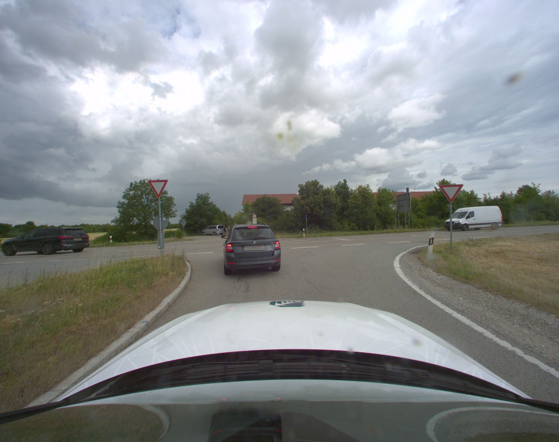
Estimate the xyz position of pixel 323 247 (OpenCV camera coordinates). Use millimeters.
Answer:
(2420, 1442, 11683)

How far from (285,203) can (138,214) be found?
28396 millimetres

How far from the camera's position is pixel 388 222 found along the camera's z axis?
3245 cm

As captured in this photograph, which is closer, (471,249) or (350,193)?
(471,249)

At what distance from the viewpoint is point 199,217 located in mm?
45803

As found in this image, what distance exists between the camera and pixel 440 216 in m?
37.5

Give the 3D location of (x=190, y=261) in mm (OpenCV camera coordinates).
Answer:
(-3554, 1583, 8616)

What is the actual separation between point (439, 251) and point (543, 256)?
315 cm

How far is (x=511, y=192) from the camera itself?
43686 mm

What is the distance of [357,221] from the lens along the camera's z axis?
32.4 meters

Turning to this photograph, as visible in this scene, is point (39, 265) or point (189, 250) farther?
point (189, 250)

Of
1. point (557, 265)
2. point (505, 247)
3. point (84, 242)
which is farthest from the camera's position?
point (84, 242)

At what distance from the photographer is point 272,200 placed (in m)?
38.2

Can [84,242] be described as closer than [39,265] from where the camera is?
No

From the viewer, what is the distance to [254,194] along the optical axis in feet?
200

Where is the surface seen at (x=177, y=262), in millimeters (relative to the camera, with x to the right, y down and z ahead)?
(-3558, 1435, 7551)

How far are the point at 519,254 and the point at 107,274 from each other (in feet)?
43.8

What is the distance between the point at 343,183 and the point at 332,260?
1441 inches

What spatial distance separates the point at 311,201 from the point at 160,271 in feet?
87.5

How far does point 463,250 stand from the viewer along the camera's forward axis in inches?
337

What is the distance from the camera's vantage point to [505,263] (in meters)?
6.60

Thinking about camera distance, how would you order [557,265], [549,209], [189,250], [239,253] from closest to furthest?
[239,253], [557,265], [189,250], [549,209]

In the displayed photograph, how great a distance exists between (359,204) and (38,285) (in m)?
34.0
